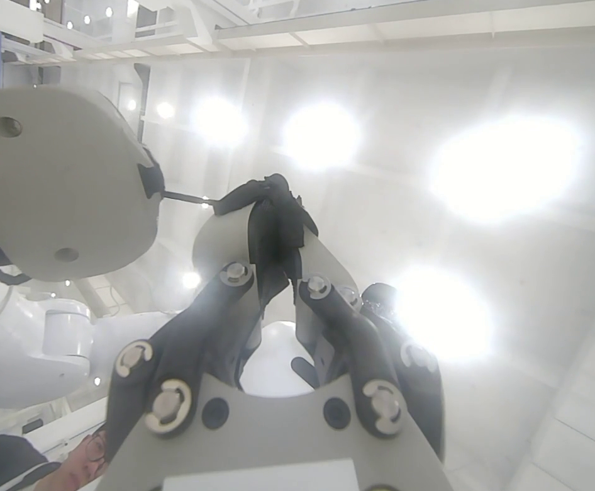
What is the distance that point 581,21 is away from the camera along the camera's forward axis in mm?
2983

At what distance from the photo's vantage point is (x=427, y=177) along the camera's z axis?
4.394m

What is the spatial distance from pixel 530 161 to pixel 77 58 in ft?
26.367

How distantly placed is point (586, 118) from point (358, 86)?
113.37 inches

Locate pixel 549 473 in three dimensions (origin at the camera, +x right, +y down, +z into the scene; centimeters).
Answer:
(360.2, 321.5, 466.6)

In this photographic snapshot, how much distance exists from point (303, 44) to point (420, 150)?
2.711m

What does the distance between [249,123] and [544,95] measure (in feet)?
14.278

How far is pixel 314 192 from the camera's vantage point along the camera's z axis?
5.083 metres

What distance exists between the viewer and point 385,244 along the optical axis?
491.3 cm

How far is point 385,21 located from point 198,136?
366.4 cm

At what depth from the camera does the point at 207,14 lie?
14.696 ft

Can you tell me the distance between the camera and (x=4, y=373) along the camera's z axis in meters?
0.326

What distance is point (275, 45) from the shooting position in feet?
15.268

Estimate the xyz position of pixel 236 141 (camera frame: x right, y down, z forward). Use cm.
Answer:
(-118.4, -202.9, 515.5)

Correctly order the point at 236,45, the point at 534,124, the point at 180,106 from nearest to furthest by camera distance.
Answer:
the point at 534,124 → the point at 236,45 → the point at 180,106

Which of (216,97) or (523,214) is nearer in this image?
(523,214)

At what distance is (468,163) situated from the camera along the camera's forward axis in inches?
162.80

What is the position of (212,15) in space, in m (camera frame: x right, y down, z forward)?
(-1.532, -4.171, 4.532)

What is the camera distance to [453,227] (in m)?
4.471

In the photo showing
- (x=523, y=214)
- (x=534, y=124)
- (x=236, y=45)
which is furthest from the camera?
(x=236, y=45)

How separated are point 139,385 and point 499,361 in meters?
5.744

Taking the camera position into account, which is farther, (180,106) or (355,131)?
(180,106)
